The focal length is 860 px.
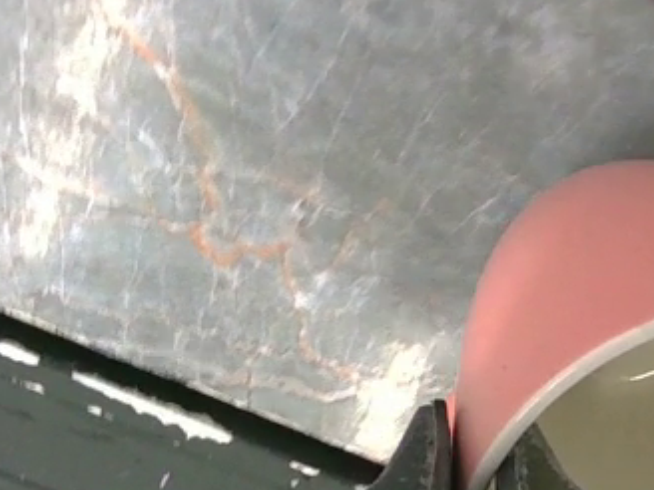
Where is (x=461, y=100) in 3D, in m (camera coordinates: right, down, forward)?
(0.034, -0.036, 0.217)

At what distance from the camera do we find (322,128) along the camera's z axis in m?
0.22

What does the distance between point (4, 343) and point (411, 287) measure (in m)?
0.11

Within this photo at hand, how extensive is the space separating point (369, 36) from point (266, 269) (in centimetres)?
6.6

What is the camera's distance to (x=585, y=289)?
11.8cm

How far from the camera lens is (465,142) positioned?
220 millimetres

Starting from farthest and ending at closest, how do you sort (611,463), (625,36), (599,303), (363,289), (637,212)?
(363,289), (625,36), (611,463), (637,212), (599,303)

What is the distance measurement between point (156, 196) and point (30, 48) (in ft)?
0.15

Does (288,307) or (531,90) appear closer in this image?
(531,90)

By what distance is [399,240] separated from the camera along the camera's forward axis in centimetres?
23.0

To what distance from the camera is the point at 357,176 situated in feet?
0.74

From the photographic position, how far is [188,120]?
0.23 m

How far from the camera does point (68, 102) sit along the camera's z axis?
0.23 metres

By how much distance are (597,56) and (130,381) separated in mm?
154

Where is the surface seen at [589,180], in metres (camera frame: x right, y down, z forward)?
(0.055, -0.014, 0.177)

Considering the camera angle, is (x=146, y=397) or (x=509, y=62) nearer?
(x=509, y=62)

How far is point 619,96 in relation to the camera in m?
0.21

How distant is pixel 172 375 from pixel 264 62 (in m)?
0.09

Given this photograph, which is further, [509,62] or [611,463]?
[509,62]

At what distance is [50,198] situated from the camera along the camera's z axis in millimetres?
240

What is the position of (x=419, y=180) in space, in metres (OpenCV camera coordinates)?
(0.025, -0.017, 0.224)

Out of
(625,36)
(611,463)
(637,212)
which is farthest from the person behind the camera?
(625,36)

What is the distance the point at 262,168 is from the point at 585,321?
0.13 metres
